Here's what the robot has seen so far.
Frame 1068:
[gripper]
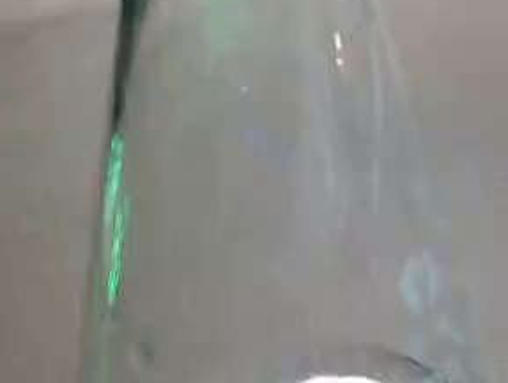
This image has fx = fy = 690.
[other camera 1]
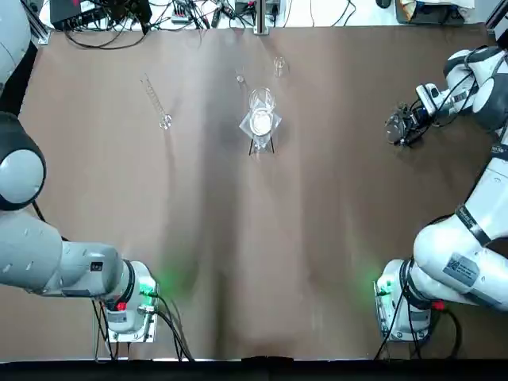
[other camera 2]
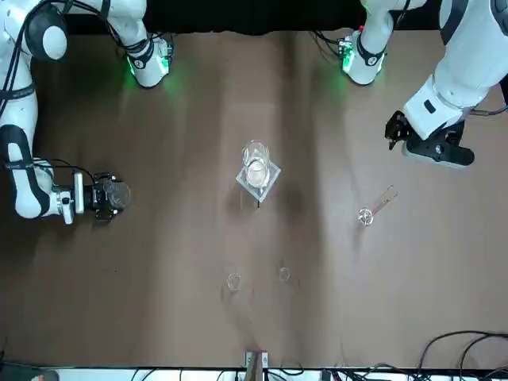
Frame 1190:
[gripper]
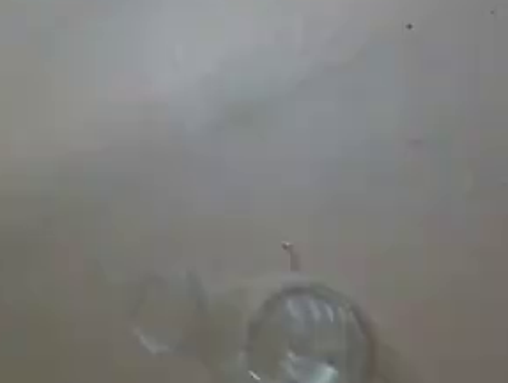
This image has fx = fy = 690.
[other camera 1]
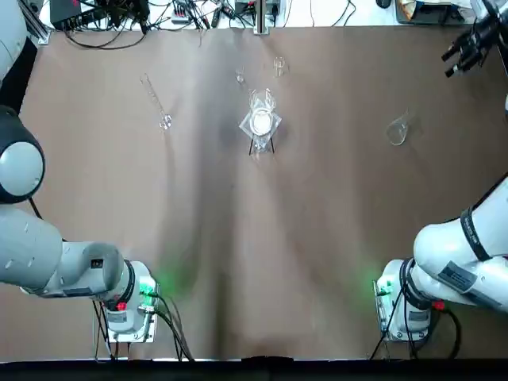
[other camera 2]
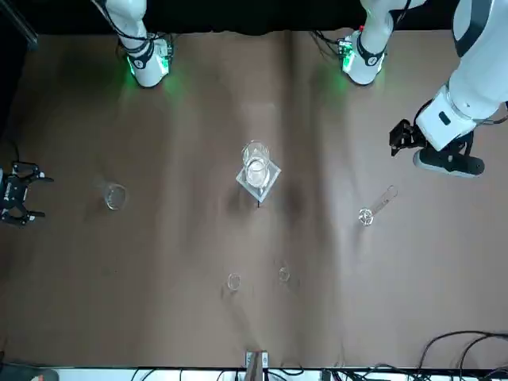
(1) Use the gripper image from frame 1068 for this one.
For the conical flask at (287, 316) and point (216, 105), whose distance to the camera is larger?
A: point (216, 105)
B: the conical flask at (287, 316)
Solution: A
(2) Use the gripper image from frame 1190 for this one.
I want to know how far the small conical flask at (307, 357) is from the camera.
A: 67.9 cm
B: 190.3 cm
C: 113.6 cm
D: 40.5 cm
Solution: D
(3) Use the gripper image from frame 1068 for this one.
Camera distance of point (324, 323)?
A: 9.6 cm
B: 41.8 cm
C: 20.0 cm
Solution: C
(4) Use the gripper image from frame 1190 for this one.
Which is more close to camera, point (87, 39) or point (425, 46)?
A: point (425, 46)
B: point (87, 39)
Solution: A
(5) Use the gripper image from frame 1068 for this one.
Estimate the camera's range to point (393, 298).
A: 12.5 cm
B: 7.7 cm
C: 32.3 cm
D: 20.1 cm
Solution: D
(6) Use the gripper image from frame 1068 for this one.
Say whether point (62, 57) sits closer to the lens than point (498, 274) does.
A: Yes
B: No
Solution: B
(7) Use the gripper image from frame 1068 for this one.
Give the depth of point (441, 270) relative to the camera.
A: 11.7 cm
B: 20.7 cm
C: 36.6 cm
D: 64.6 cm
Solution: B
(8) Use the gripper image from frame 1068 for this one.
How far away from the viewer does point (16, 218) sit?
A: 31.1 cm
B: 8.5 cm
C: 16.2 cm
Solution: A
